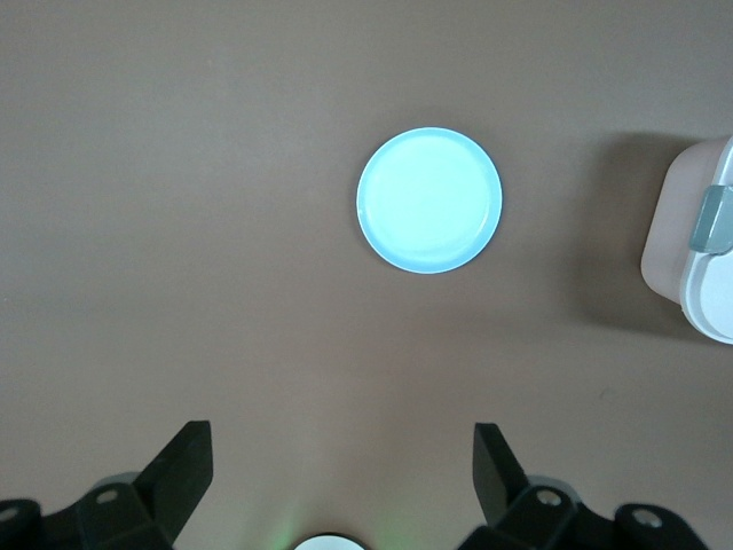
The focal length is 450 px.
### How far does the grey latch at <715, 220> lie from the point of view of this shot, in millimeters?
The camera is 423 mm from the grey latch at <715, 220>.

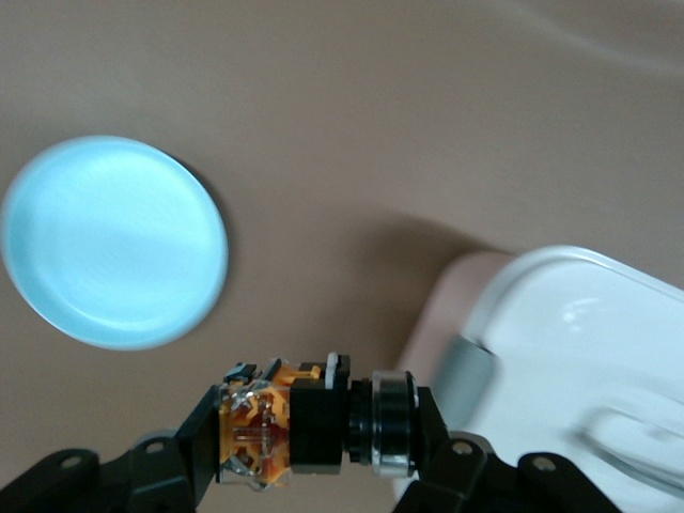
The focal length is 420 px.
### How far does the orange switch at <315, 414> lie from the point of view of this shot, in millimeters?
The camera is 133 mm from the orange switch at <315, 414>.

